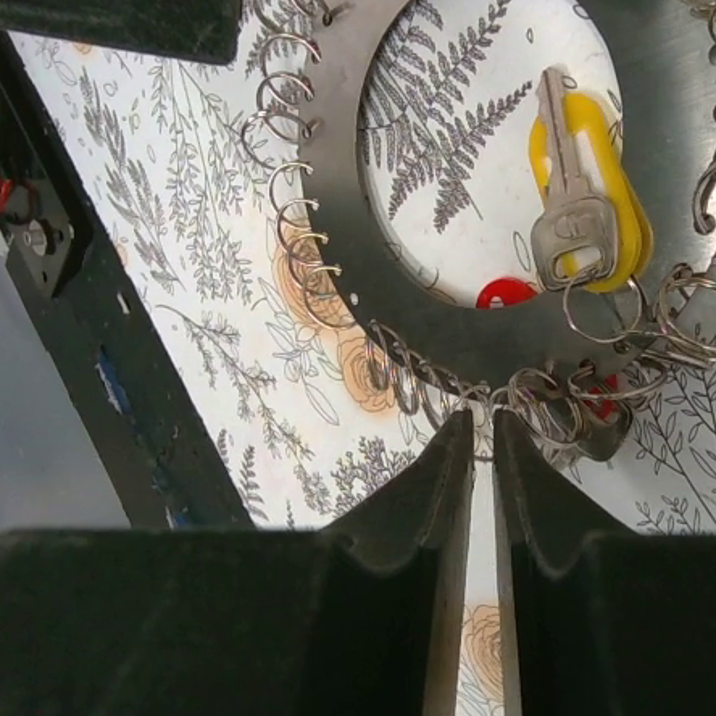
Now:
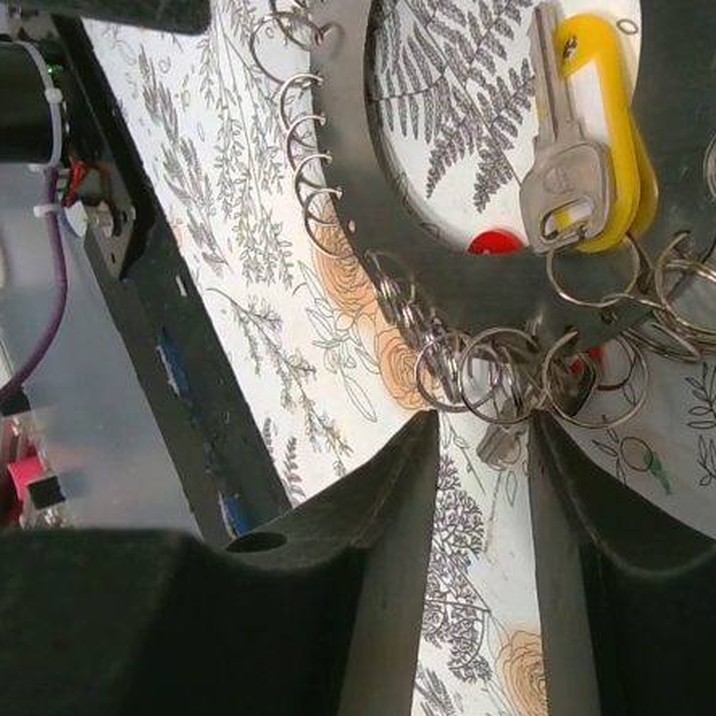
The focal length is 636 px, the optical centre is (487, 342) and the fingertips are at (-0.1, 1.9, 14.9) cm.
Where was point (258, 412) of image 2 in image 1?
[213, 424]
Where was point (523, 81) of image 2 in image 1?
[478, 122]
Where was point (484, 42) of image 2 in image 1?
[443, 87]
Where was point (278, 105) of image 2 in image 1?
[237, 132]
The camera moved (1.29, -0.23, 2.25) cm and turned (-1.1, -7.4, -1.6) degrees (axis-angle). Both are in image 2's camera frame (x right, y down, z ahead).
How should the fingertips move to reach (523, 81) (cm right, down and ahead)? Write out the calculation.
Match in image 1: (478, 122)
Lens distortion: small
Without the rotation = (478, 122) rotated by (1.1, 7.4, 1.6) degrees = (567, 108)
Shift in x = 567 − 523 = 44 px
Pixels from centre = 567 − 487 = 80 px
Depth = (focal length × move right − pixels from centre × move ahead) ÷ shift = (636 × 1.29 − 80 × 2.25) ÷ 44 = (820.44 − 180) ÷ 44 = 640.44 ÷ 44 = 14.6 cm
Right of the camera = (x − centre x) × depth ÷ focal length = (523 − 487) × 14.6 ÷ 636 = 0.8 cm
Down from the camera = (y − centre y) × depth ÷ focal length = (81 − 342) × 14.6 ÷ 636 = -6.0 cm
From the fingertips = (right, down, depth) − fingertips = (0.8, -6.0, 14.6) − (-0.1, 1.9, 14.9) = (0.9, -7.9, -0.3) cm
Between the fingers? no
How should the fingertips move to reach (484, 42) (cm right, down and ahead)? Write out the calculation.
Match in image 1: (443, 87)
Lens distortion: small
Without the rotation = (443, 87) rotated by (1.1, 7.4, 1.6) degrees = (533, 73)
Shift in x = 533 − 484 = 49 px
Pixels from centre = 533 − 487 = 46 px
Depth = (focal length × move right − pixels from centre × move ahead) ÷ shift = (636 × 1.29 − 46 × 2.25) ÷ 49 = (820.44 − 103.5) ÷ 49 = 716.94 ÷ 49 = 14.6 cm
Right of the camera = (x − centre x) × depth ÷ focal length = (484 − 487) × 14.6 ÷ 636 = -0.1 cm
Down from the camera = (y − centre y) × depth ÷ focal length = (42 − 342) × 14.6 ÷ 636 = -6.9 cm
From the fingertips = (right, down, depth) − fingertips = (-0.1, -6.9, 14.6) − (-0.1, 1.9, 14.9) = (0.0, -8.8, -0.3) cm
Between the fingers? no
